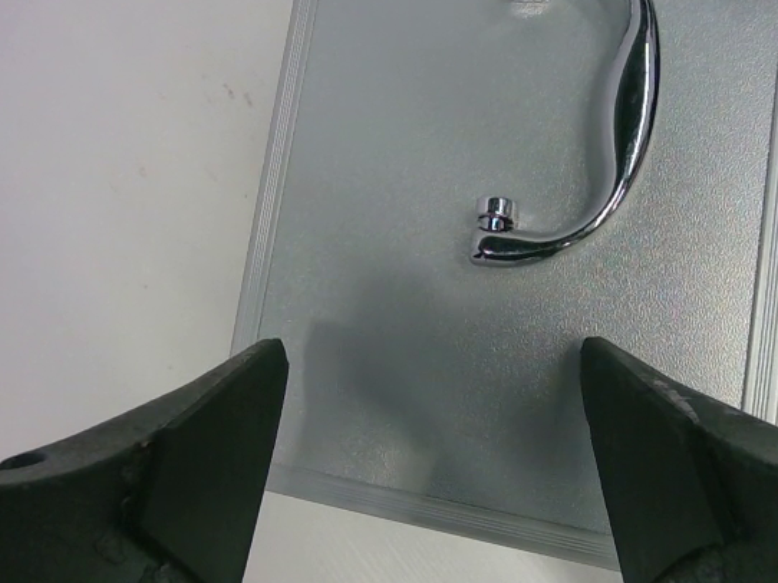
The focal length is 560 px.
Q1. How far to go forward till I'm level with the grey tray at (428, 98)?
(1) 2.4 inches (2) 0.6 inches (3) 0.3 inches (4) 1.2 inches
A1. 1

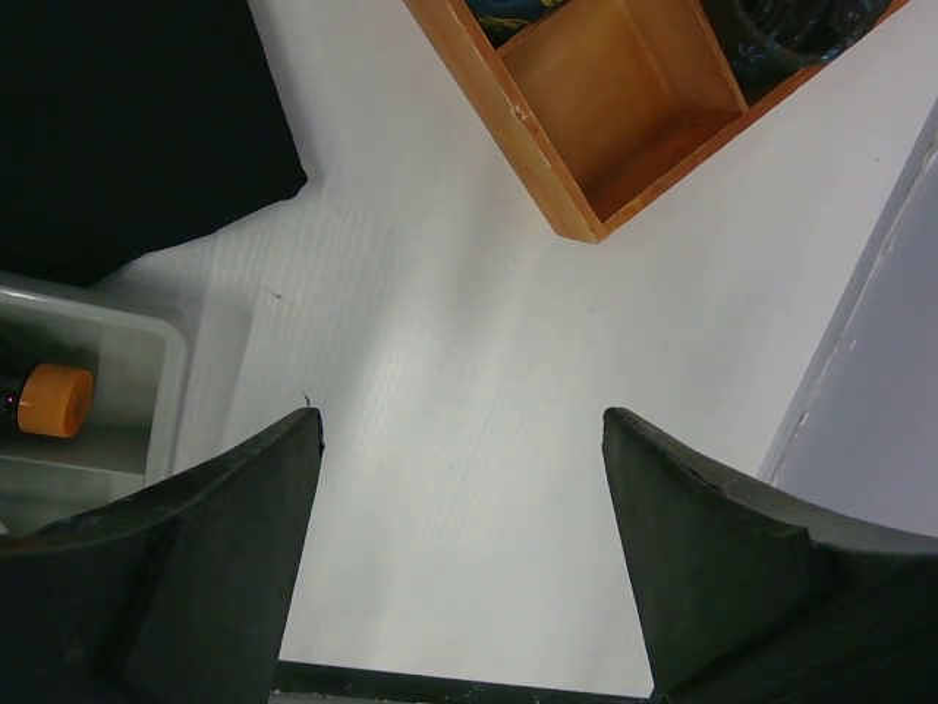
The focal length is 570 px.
Q2. How far to go forward till I'm level with the bottle at (44, 396)?
(1) 3.5 inches (2) 1.8 inches
A2. 2

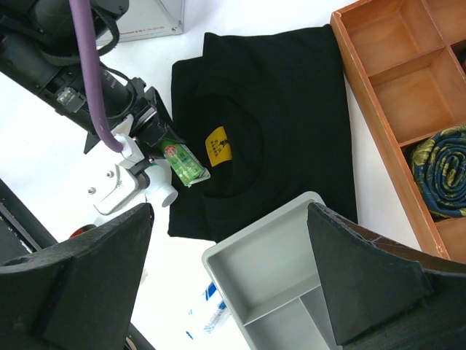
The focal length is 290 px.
Q3. How far to go forward till I'm level with the grey divided tray at (263, 269)?
(1) 0.4 inches (2) 1.7 inches (3) 3.4 inches (4) 0.8 inches
A3. 2

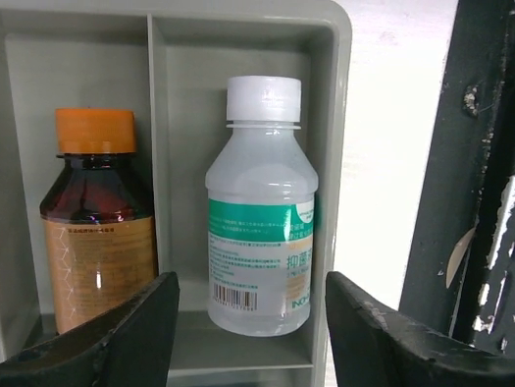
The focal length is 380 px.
Q4. How far to go forward till I'm level with the orange cap?
(1) 2.0 inches (2) 1.3 inches (3) 2.9 inches
A4. 2

